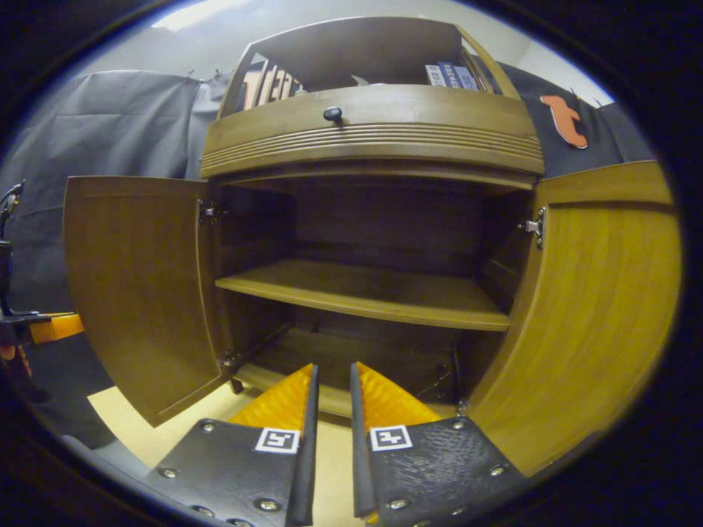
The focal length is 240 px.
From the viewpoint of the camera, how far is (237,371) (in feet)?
1.43

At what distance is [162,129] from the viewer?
1.829 ft

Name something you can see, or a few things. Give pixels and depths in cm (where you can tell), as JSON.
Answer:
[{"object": "cabinet", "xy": [375, 139], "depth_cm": 24.2}, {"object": "pale table", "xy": [133, 417]}]

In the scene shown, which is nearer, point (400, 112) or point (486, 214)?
point (400, 112)

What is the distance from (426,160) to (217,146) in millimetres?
342

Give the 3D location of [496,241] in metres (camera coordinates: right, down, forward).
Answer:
(0.274, -0.049, 0.383)

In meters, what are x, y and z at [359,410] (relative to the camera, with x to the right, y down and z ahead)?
(0.005, 0.076, 0.089)

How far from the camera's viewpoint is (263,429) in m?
0.07

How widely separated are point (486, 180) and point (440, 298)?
235 millimetres

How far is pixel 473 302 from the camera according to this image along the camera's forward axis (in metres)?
0.36

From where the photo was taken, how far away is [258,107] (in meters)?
0.28

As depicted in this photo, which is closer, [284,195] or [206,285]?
[206,285]

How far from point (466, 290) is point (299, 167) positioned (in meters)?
0.39

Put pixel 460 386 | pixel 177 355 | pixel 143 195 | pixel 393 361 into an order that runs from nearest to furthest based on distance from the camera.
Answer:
pixel 143 195, pixel 177 355, pixel 460 386, pixel 393 361

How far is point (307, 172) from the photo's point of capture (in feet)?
0.94

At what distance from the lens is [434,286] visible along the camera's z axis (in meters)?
0.45

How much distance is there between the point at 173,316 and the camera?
30.2cm

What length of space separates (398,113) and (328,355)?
59.9 cm
